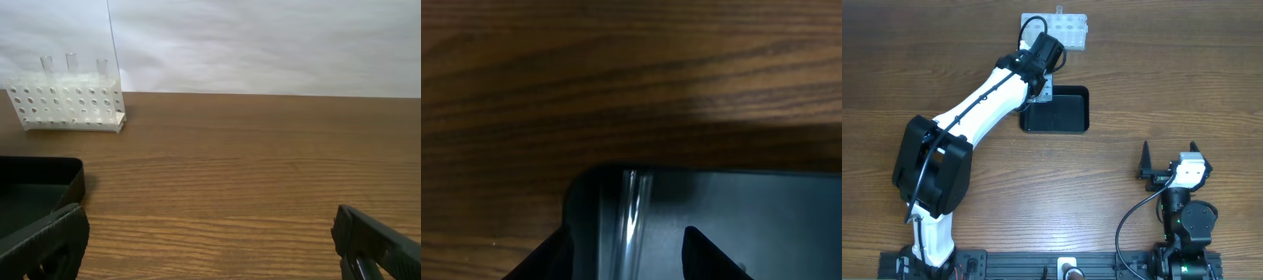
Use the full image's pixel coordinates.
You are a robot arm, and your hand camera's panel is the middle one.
Operator: How far must you still advance to be level with the test tube at (631,199) in millimetres? Reply in plain English.
Robot: The axial distance from the jaws to the test tube at (631,199) is 58 millimetres.
